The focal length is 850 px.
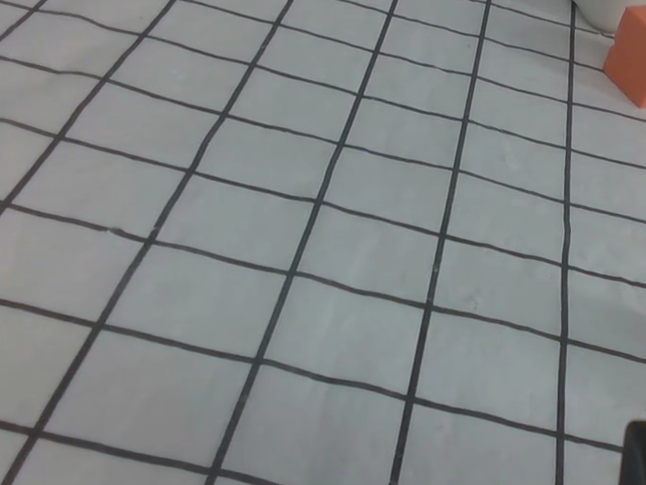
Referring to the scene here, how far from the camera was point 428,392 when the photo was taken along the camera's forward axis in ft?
0.848

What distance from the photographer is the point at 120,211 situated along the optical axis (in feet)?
0.987

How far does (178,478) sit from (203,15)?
0.244m

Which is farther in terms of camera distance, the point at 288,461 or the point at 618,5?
the point at 618,5

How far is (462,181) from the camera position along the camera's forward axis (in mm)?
341

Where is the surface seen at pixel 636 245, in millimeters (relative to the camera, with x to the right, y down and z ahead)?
(124, 1, 325)

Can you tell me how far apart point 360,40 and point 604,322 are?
0.192m

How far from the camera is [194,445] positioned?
0.236 metres

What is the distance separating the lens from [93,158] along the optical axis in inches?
12.56

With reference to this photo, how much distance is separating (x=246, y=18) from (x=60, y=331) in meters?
0.203

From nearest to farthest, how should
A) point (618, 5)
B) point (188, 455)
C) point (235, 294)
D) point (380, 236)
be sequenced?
point (188, 455) → point (235, 294) → point (380, 236) → point (618, 5)

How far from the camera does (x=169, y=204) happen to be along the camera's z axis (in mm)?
307

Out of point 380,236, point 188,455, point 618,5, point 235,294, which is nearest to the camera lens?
point 188,455

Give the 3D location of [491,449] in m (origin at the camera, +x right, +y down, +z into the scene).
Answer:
(0.049, 0.061, 0.246)

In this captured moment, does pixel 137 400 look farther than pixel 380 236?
No

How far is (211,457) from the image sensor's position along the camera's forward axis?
0.765 feet

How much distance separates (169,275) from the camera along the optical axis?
28.1 centimetres

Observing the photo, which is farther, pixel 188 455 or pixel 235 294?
pixel 235 294

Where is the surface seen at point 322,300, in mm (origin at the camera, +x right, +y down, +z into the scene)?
(0, 19, 282)

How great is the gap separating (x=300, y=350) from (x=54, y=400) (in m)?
0.070

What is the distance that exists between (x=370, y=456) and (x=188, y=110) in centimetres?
17.1

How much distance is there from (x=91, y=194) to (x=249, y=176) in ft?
0.182

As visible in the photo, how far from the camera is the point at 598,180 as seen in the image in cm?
35.6
